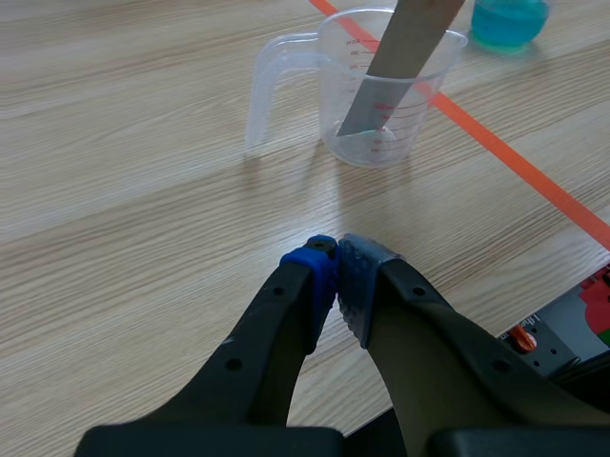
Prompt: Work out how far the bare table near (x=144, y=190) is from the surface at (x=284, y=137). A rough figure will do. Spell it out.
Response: Twelve centimetres.

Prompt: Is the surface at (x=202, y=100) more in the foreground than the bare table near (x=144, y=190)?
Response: No.

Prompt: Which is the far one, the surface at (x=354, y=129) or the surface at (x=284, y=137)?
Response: The surface at (x=284, y=137).

